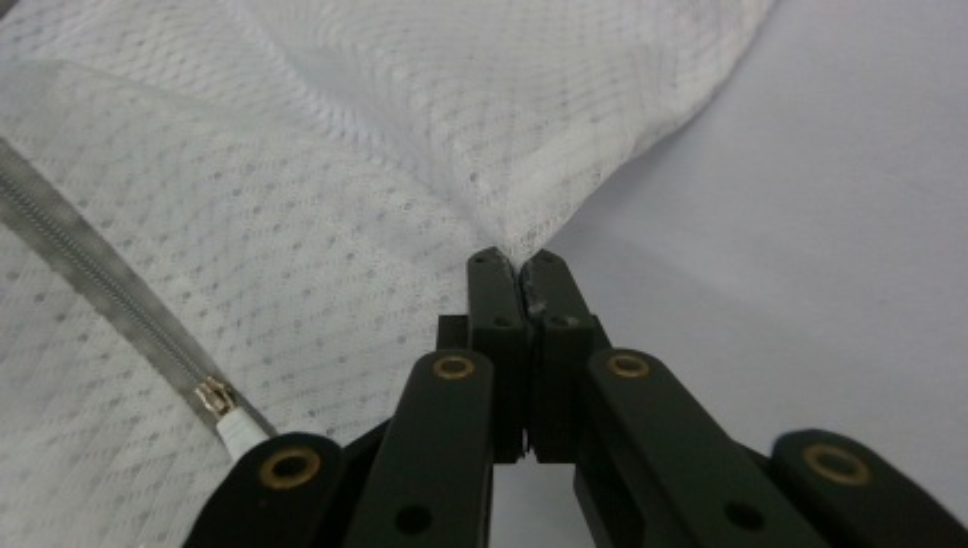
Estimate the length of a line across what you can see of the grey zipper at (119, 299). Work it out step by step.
Real size ≈ 1.6 cm
Endpoints: (103, 316), (140, 279)
Size in the image = √((140 − 103)² + (316 − 279)²) = 52 px
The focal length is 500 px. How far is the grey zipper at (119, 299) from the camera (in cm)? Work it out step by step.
Depth = focal length × real size ÷ size in the image = 500 × 1.6 ÷ 52 = 15.4 cm
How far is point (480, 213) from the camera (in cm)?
12.4
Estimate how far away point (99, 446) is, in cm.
13.2
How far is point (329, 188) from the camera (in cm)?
15.1
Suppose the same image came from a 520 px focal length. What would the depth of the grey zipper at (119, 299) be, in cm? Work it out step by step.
Depth = focal length × real size ÷ size in the image = 520 × 1.6 ÷ 52 = 16.0 cm
